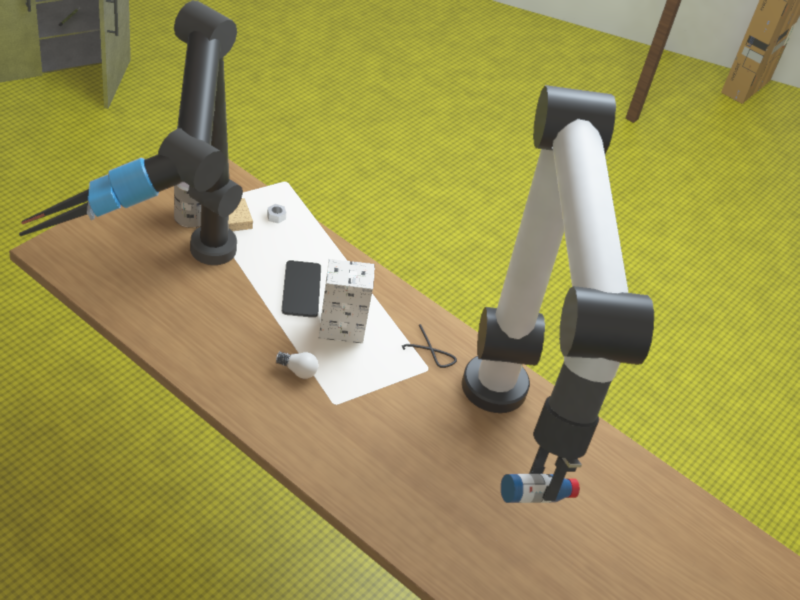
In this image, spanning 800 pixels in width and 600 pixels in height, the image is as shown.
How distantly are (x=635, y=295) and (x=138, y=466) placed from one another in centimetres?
164.8

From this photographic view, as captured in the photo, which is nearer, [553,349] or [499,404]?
[499,404]

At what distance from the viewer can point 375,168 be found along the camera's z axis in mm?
3796

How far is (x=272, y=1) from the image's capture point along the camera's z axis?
4.426 m

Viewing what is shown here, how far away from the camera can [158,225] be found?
2409 millimetres

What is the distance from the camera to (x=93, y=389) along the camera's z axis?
298.2cm

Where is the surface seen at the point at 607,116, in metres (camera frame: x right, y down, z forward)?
(0.321, -0.284, 1.753)

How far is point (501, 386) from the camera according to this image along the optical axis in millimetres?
2161

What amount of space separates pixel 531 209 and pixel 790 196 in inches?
96.04

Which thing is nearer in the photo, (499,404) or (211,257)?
(499,404)

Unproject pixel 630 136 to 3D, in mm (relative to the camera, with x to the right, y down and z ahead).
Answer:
(842, -597, 4139)

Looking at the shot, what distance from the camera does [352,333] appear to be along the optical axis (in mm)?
2235

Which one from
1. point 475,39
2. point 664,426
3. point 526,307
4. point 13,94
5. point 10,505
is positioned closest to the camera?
point 526,307

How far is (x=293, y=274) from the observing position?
235.2 cm

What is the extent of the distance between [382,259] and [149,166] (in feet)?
5.658

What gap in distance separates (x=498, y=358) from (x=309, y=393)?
36.5cm

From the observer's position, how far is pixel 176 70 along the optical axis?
13.186 feet

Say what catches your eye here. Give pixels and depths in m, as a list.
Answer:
- phone [301,289]: 2.325 m
- box [346,301]: 2.172 m
